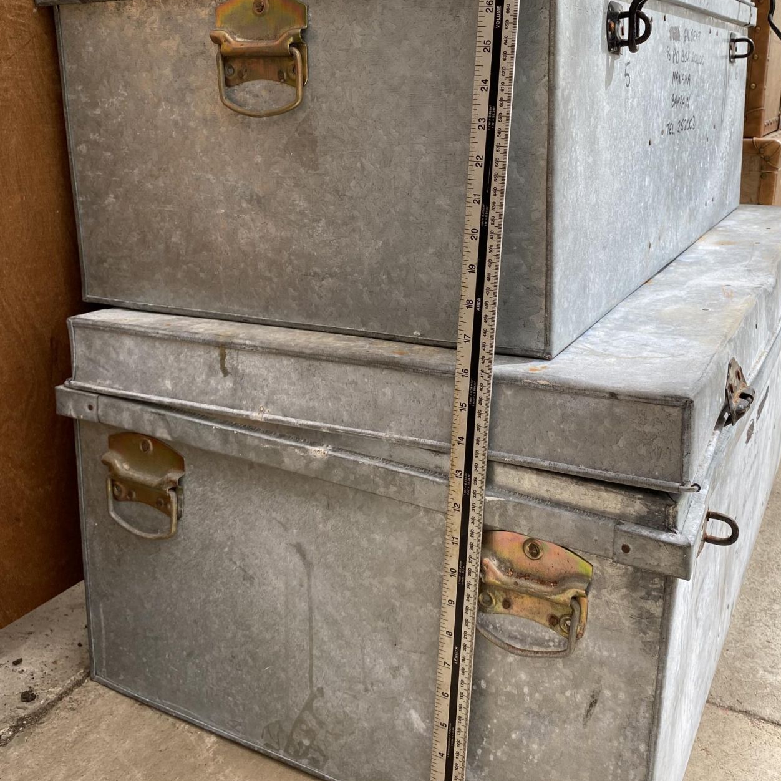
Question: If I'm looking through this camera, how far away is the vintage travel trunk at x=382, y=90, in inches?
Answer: 38.2 in

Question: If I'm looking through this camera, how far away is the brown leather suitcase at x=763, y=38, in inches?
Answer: 76.8 in

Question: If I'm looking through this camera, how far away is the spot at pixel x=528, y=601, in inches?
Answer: 36.6 in

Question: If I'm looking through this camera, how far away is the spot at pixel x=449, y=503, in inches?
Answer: 36.5 in

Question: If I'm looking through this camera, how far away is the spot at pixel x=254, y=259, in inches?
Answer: 41.1 in

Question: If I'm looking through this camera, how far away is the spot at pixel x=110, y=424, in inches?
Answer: 41.8 in

